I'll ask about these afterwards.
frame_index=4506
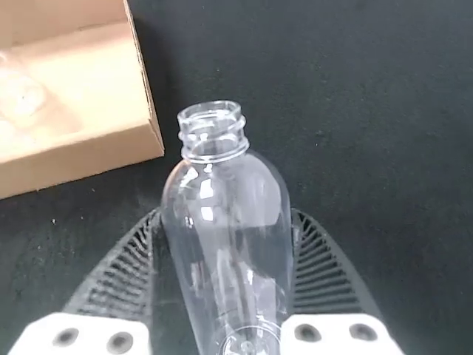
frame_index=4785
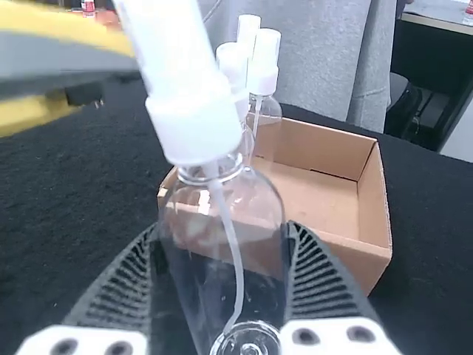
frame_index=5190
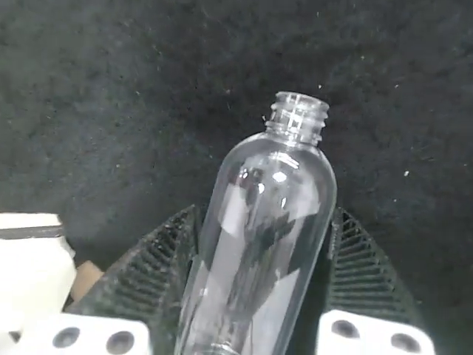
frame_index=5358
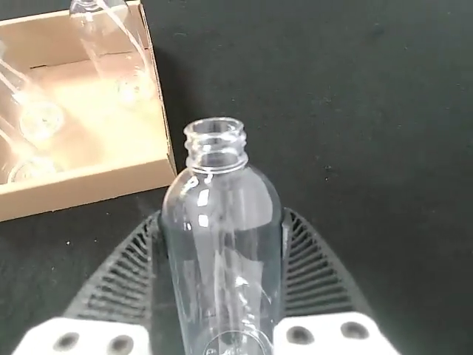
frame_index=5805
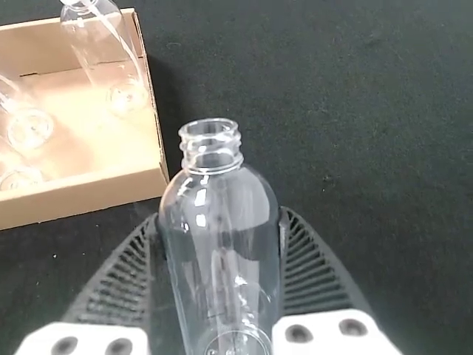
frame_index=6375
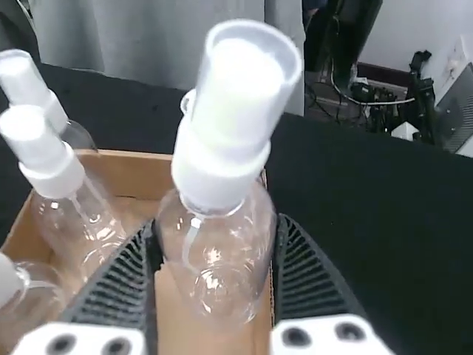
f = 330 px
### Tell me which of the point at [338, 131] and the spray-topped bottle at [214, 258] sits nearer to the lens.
spray-topped bottle at [214, 258]

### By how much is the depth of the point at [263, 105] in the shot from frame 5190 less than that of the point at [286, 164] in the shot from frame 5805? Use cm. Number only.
14.0

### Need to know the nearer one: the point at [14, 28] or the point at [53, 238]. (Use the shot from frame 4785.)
point at [14, 28]

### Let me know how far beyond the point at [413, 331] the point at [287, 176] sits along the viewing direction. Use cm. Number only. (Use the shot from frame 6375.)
7.5

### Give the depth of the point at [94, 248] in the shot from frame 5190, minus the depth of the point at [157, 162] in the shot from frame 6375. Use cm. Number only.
-10.0

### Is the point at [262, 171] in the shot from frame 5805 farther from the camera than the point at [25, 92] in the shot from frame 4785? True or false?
true

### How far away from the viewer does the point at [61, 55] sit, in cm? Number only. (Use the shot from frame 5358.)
31.7

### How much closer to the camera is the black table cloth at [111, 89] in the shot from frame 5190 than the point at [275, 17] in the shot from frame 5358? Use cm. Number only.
19.6

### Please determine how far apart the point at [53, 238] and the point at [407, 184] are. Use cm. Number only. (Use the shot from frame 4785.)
32.2

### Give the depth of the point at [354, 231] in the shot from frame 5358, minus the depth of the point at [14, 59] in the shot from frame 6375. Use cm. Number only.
9.9

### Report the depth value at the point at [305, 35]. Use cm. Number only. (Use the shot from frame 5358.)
33.1

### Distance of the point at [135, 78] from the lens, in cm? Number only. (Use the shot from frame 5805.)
30.9

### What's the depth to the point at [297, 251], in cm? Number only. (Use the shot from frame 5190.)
10.7

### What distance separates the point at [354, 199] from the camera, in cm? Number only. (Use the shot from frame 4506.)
24.9

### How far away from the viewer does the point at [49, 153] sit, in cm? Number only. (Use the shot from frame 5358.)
28.6

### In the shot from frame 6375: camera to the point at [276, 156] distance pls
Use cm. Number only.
31.6

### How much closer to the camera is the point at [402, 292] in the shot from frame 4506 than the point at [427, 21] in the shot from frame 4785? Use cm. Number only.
89.3

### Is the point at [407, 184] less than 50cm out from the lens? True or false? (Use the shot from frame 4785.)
true

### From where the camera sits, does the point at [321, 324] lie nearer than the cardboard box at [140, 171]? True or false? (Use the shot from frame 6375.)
true

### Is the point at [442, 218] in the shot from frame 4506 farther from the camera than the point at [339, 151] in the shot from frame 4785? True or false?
false

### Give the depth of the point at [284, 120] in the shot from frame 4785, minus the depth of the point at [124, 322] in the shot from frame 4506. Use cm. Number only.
24.4

